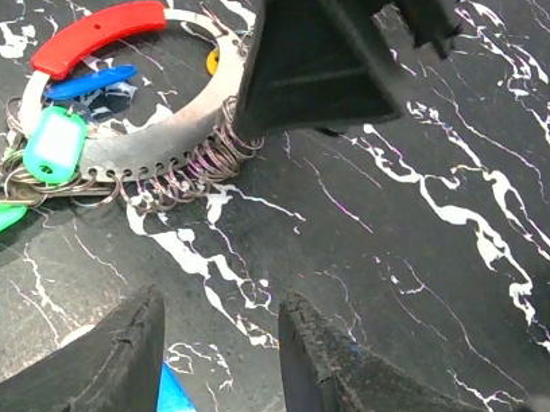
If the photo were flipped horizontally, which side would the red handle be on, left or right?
right

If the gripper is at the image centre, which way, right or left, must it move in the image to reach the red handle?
left

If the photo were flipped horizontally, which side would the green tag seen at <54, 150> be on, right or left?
right

